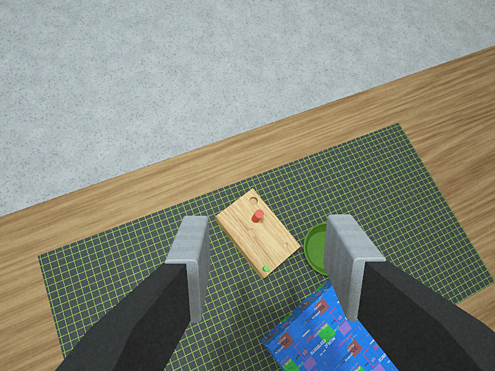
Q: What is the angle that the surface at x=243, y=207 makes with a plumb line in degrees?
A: 90
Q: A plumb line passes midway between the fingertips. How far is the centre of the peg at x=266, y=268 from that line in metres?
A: 0.063
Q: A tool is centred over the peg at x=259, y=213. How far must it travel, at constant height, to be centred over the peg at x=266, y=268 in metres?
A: 0.075
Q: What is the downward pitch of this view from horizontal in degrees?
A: 70
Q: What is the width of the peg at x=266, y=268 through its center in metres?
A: 0.008
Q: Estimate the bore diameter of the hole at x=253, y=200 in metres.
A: 0.013
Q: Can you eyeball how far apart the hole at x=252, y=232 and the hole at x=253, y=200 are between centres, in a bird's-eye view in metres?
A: 0.050
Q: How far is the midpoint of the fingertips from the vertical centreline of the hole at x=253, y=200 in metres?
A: 0.120
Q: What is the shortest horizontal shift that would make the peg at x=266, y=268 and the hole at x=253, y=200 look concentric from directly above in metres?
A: 0.103
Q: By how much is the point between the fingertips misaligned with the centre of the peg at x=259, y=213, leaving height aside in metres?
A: 0.096
